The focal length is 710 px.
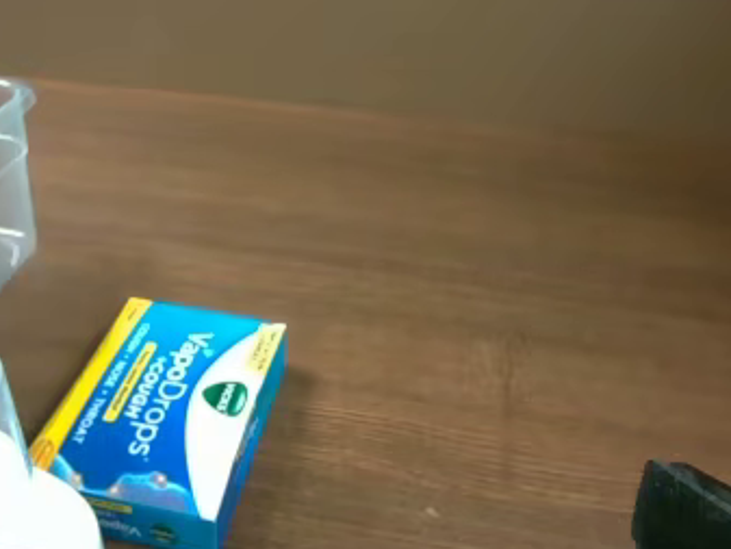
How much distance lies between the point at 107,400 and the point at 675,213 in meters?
0.417

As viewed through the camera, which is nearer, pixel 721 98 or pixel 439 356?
pixel 439 356

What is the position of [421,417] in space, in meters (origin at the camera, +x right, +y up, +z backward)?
(0.026, -0.068, -0.342)

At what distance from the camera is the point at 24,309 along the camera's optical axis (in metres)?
0.371

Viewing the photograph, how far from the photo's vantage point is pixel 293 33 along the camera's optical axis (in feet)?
1.915

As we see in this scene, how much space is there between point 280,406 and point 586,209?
0.951 ft

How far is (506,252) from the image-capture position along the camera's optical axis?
1.510 ft

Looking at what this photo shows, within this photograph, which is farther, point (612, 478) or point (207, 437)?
point (612, 478)

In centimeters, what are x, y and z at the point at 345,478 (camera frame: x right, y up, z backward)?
(-0.9, -8.8, -31.0)

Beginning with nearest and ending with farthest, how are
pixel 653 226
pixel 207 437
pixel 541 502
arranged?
pixel 207 437, pixel 541 502, pixel 653 226

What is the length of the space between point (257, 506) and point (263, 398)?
46 mm

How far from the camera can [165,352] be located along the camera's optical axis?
0.315 metres

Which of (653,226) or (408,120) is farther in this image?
(408,120)

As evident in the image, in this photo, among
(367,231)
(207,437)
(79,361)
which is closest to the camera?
(207,437)

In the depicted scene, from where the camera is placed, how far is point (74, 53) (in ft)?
1.974

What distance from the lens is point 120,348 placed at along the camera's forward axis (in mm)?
313

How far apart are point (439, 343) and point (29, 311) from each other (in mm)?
222

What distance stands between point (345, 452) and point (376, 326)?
0.289ft

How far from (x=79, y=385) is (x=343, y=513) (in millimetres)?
124

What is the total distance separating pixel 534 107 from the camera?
0.613 meters

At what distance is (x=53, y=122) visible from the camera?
54.7 centimetres

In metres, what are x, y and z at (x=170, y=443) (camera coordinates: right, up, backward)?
(-0.077, -0.066, -0.276)

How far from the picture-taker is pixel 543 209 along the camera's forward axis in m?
0.508
